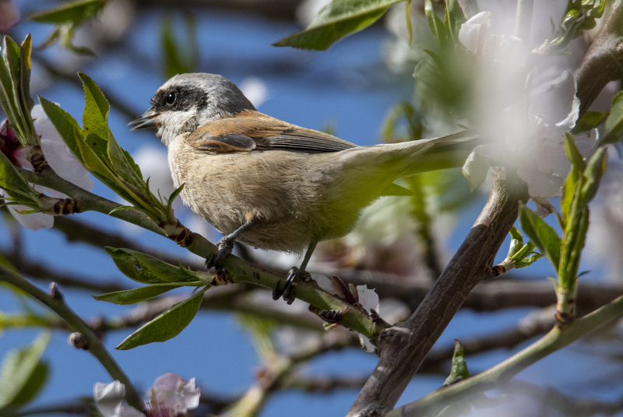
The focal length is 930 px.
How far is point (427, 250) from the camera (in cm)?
36.0
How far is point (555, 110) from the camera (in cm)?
20.5
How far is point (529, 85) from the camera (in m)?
0.203
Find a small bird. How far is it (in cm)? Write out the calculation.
Pixel: (277, 169)
Opposite edges: (132, 127), (462, 162)
Span in pixels = √((462 - 132)² + (162 - 127)²) = 332 px
Physical span ≈ 11.3 cm
Distance from the camera = focal length · physical span / span in pixels = 930 · 11.3 / 332 = 31.7 cm
